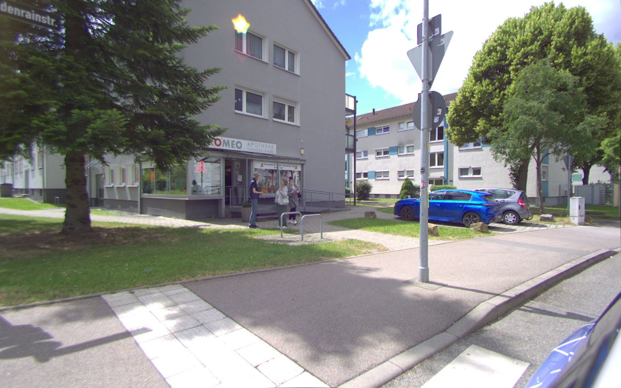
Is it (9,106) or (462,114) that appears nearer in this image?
(9,106)

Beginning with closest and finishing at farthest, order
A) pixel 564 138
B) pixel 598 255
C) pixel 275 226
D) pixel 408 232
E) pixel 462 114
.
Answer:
pixel 598 255 → pixel 408 232 → pixel 275 226 → pixel 564 138 → pixel 462 114

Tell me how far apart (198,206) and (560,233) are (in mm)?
13566

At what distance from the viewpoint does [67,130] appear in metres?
6.04

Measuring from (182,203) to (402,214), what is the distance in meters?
9.48

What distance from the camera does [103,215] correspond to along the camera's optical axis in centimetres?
1466

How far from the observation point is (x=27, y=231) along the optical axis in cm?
939

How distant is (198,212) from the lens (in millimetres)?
13467

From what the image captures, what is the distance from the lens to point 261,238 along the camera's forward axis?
8392 mm

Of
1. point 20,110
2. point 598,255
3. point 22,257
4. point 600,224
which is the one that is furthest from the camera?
point 600,224

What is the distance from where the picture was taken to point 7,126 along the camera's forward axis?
5842mm

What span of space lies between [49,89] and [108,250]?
3.12 metres

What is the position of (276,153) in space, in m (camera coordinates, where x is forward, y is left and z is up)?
(16.76, 1.54, 1.87)

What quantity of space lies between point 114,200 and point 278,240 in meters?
14.6

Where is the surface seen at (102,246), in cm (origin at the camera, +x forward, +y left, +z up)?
(698, 443, -118)

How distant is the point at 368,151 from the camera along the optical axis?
40242 mm

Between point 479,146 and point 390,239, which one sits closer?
point 390,239

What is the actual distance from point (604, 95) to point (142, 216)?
26.6m

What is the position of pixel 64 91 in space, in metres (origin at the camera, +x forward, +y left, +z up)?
(6.27, 4.72, 1.87)

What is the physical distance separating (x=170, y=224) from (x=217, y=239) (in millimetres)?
3835

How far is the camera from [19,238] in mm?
7940

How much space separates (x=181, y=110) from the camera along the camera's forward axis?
313 inches
